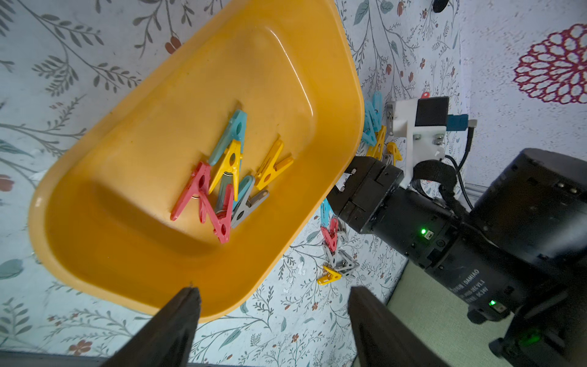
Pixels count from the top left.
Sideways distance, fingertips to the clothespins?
left: 55 millimetres
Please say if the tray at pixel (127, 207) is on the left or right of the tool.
left
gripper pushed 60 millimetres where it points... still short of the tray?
yep
